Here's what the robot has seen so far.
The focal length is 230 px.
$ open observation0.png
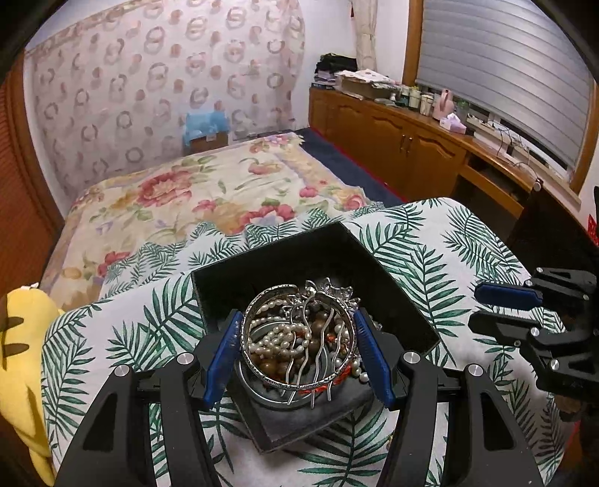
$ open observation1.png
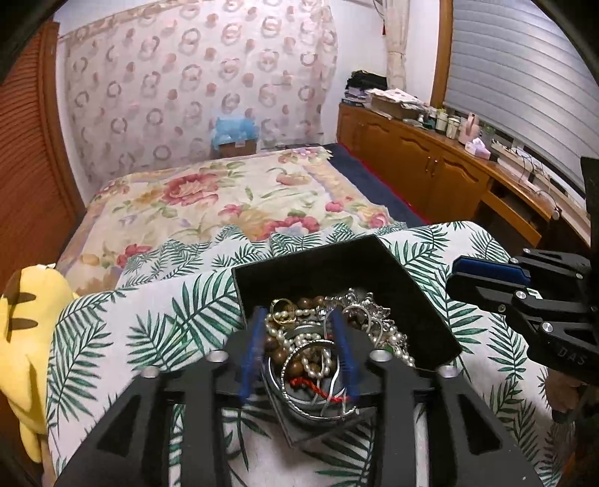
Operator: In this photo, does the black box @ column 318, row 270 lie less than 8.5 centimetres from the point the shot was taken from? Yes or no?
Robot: No
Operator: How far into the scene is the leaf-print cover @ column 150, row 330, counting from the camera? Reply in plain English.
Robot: Roughly 18 centimetres from the viewpoint.
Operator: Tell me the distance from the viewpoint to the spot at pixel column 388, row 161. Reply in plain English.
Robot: Around 152 centimetres.
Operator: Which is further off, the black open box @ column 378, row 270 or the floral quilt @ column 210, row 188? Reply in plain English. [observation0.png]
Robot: It's the floral quilt.
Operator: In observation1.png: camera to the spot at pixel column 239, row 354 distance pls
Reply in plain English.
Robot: The spot at pixel column 239, row 354 sits about 8 centimetres away.
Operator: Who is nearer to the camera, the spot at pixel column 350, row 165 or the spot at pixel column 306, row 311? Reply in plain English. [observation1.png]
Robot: Pretty sure it's the spot at pixel column 306, row 311.
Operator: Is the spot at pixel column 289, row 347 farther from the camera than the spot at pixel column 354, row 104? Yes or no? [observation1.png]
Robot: No
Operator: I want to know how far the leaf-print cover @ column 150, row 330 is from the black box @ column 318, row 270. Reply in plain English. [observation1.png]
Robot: Just about 17 centimetres.
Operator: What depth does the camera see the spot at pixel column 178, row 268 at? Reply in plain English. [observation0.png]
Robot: It's about 48 centimetres away.
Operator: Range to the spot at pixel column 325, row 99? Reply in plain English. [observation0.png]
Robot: About 165 centimetres.
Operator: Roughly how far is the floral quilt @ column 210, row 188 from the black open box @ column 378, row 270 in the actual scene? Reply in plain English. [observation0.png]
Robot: The distance is about 86 centimetres.
